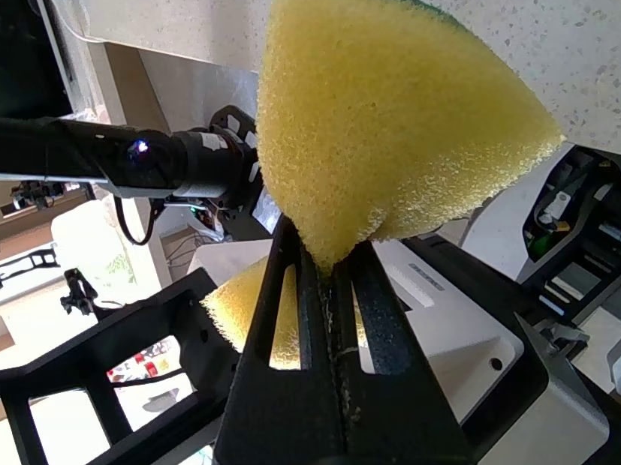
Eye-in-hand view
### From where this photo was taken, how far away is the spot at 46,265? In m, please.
Looks like 2.452 m.

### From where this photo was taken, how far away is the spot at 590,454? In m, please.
Looks like 0.363 m.

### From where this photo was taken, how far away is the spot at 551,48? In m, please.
Looks like 0.286 m.

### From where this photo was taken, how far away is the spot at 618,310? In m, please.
Looks like 1.070 m.

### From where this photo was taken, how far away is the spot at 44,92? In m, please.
Looks like 1.327 m.

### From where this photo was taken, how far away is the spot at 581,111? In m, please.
Looks like 0.286 m.

